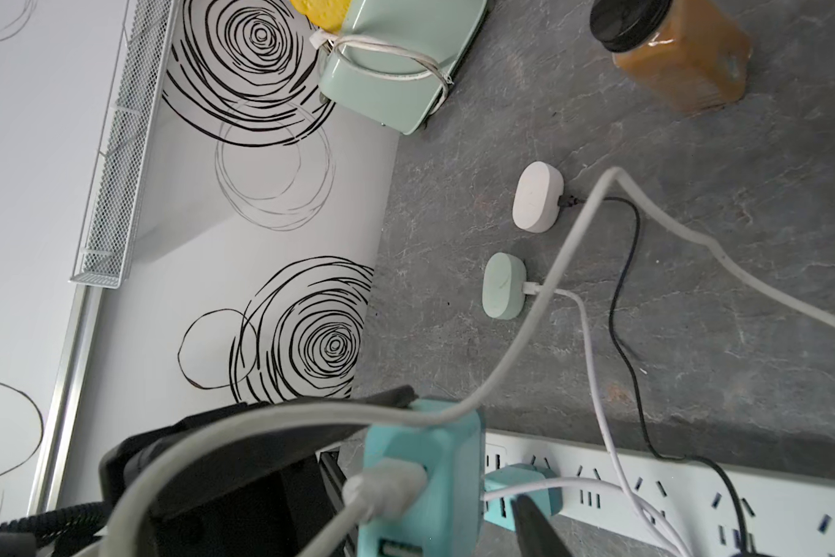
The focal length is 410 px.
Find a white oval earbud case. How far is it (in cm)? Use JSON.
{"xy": [538, 198], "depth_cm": 38.9}
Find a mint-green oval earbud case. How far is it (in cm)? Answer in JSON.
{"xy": [505, 286], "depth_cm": 39.7}
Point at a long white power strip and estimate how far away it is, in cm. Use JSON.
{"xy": [808, 499], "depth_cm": 18.3}
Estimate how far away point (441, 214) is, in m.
0.577
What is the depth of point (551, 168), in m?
0.386
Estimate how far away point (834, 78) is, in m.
0.245
